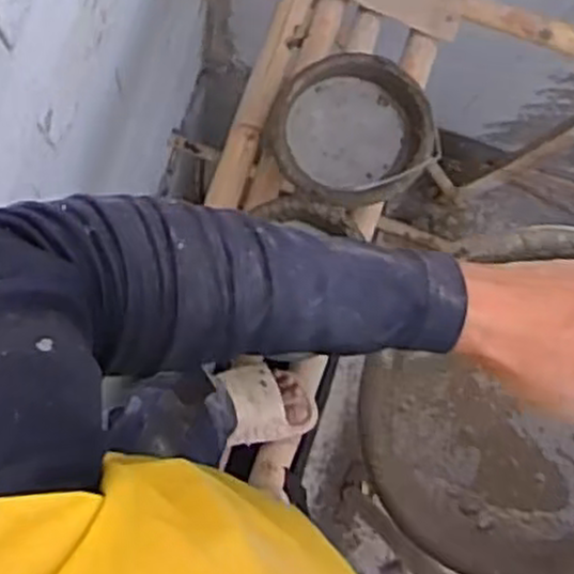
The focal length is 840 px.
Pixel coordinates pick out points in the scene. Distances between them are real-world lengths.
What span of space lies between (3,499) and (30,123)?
1.004m

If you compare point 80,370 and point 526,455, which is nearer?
point 80,370

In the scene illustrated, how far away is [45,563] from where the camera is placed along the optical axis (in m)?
0.195

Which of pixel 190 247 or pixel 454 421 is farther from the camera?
pixel 454 421

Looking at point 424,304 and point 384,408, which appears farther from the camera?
point 384,408

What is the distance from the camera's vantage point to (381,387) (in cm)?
61.6

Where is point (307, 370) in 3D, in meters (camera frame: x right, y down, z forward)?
(0.035, 0.145, 1.465)

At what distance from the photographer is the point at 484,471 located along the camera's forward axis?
63.5cm

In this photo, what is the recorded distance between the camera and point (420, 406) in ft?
2.088

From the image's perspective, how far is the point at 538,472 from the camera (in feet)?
2.065

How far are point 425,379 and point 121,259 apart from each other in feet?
1.106

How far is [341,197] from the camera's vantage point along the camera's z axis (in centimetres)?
138.3

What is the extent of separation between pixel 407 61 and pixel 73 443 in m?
1.431

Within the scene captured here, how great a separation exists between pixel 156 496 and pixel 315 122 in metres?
1.176

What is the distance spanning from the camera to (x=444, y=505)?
0.619m

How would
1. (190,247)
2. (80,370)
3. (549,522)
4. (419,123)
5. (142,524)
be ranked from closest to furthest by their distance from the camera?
(142,524) → (80,370) → (190,247) → (549,522) → (419,123)

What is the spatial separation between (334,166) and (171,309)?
1055mm

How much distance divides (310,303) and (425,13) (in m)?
1.280

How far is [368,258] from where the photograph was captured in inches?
15.44

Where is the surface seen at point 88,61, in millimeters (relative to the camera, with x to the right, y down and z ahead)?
(-320, -363, 1333)

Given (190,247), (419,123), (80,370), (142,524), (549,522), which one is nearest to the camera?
(142,524)

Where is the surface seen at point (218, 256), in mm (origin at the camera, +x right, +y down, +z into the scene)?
(-31, -14, 380)

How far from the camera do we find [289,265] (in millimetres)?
385
